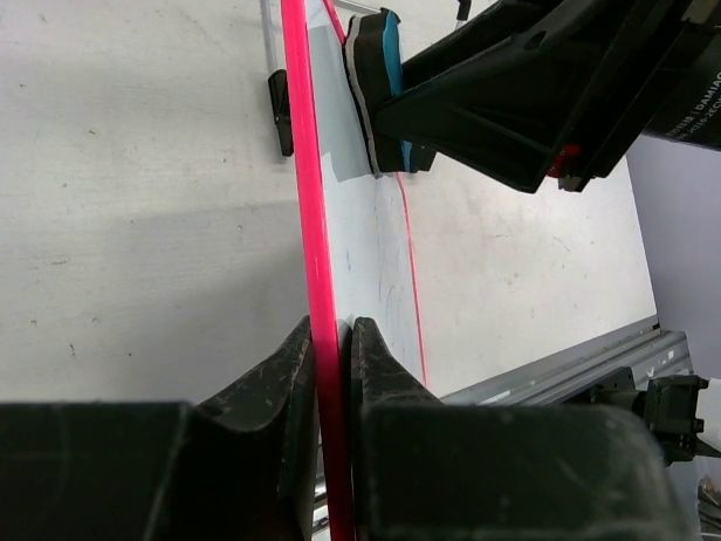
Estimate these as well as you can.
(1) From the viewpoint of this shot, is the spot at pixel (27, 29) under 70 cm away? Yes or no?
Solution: Yes
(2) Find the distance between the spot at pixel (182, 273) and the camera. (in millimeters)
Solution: Its depth is about 342 mm.
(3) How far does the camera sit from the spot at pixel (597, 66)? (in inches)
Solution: Somewhere near 6 in.
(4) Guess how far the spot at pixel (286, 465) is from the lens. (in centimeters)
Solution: It's roughly 6 cm from the lens.
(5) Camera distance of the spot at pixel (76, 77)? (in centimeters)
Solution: I'd estimate 32 cm.
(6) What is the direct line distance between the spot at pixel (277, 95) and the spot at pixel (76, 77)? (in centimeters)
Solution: I get 15 cm.
